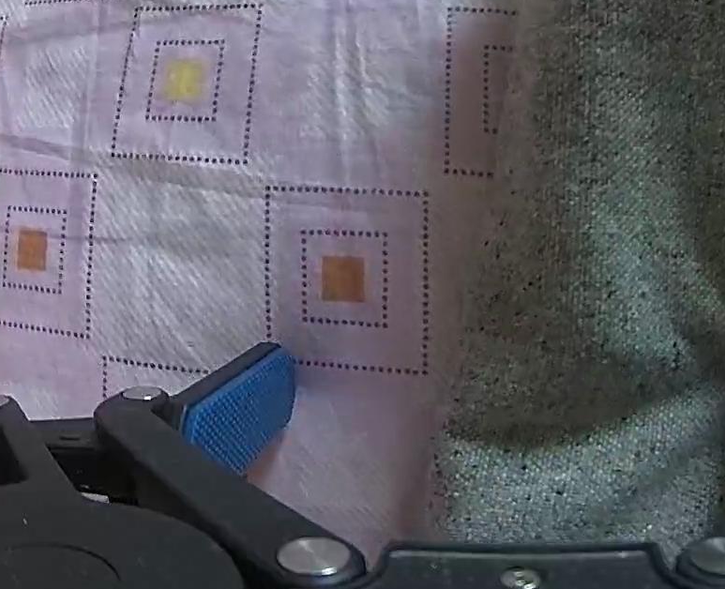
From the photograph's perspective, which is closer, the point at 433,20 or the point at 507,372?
the point at 507,372

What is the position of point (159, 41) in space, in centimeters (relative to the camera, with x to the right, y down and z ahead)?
(-5.3, -6.0, 16.3)

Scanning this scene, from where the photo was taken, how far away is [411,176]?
0.493 feet

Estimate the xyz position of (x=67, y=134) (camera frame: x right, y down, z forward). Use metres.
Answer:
(-0.078, -0.037, 0.166)

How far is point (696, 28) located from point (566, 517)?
9.3 centimetres

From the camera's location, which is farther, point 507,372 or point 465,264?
point 465,264

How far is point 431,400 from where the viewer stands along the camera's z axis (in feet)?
0.481

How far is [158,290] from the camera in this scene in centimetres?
16.0

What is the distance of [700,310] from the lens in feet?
0.374

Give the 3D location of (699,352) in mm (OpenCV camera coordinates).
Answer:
(60, 12, 116)

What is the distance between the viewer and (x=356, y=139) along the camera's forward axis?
15.3cm

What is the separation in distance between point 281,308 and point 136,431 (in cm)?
6.6

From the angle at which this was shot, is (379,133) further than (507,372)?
Yes

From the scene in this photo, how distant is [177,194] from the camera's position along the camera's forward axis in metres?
0.160

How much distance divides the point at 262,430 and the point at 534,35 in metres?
0.090

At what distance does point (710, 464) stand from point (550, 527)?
33mm

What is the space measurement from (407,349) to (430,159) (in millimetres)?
41

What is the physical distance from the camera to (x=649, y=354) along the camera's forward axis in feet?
0.376

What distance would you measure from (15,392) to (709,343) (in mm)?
162

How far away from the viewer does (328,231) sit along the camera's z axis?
153 millimetres

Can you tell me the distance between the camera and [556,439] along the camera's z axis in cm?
12.2
